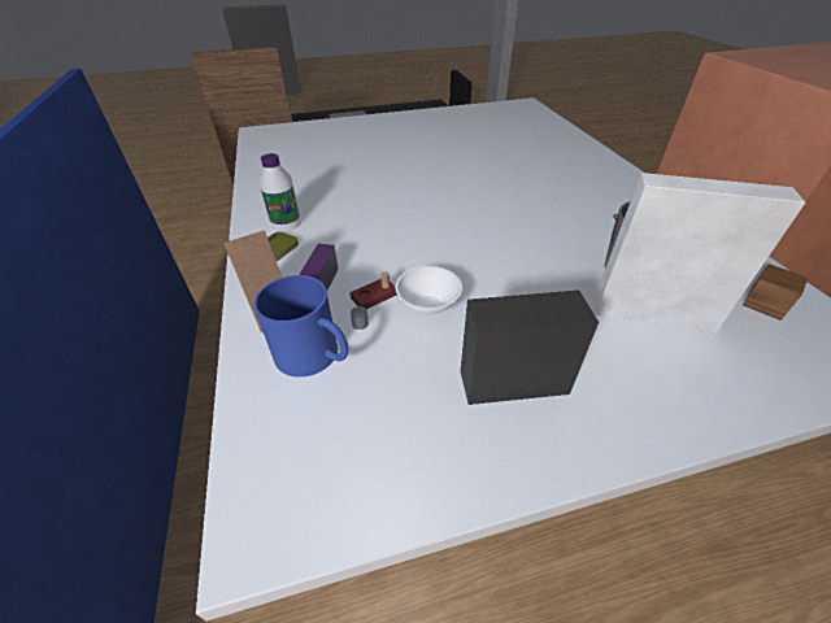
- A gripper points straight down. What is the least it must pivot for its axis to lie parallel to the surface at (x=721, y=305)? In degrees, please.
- about 0 deg
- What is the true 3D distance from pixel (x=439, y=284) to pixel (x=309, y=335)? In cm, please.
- about 23.0 centimetres
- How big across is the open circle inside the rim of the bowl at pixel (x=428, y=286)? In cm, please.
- about 9.1 centimetres
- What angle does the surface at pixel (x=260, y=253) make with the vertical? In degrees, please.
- about 21 deg
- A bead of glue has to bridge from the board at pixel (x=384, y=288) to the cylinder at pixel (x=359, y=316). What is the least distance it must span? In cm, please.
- about 1.4 centimetres
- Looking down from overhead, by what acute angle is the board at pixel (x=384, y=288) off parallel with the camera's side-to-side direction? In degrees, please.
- about 36 deg
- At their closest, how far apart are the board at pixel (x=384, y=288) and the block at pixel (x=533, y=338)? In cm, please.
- about 17.3 centimetres
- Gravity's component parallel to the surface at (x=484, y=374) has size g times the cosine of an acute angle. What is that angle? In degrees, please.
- about 0 deg
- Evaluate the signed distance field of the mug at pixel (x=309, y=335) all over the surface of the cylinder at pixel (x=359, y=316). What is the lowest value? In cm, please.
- about 3.2 centimetres
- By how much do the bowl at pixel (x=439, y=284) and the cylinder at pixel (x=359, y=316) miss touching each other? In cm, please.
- about 4.8 centimetres
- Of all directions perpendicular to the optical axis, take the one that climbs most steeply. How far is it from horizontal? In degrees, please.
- about 47 deg
